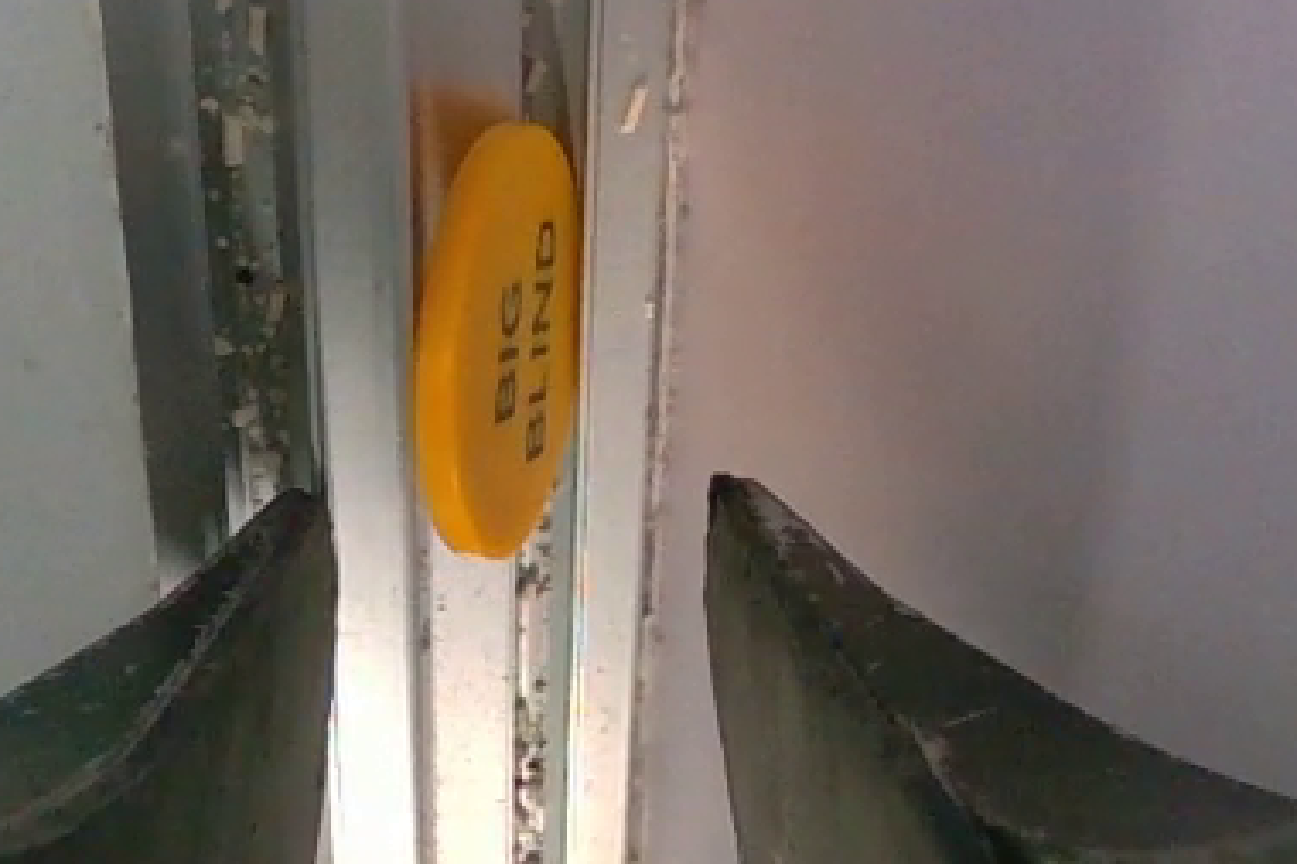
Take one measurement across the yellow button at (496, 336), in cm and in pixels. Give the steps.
Real span ≈ 4.7 cm
Edges: (496, 128), (496, 554)
Apparent span = 554 - 128 = 426 px
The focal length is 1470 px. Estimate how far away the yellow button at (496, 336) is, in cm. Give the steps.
Depth = focal length * real span / apparent span = 1470 * 4.7 / 426 = 16.2 cm
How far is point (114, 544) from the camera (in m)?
0.117
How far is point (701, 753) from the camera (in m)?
0.207
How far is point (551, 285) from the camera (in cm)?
17.1
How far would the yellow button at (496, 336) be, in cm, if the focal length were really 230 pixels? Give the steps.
Depth = focal length * real span / apparent span = 230 * 4.7 / 426 = 2.5 cm
